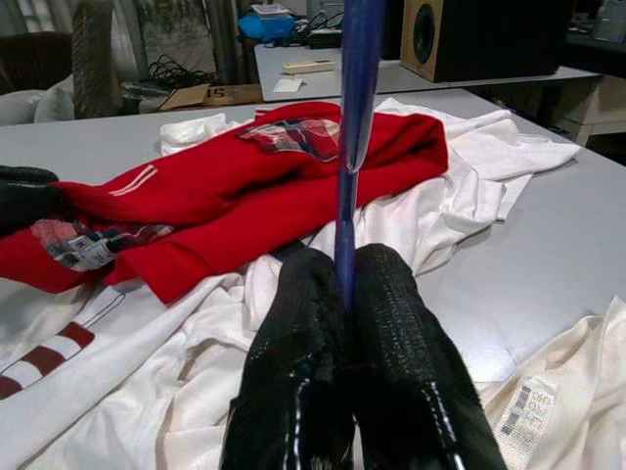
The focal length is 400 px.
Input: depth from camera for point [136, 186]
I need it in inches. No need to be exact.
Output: 12 in
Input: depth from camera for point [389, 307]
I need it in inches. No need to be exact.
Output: 3 in
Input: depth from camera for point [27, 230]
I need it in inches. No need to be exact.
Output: 9 in
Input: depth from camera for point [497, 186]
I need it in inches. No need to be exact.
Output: 15 in
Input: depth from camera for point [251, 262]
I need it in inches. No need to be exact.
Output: 10 in
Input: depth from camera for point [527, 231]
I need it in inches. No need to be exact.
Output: 14 in
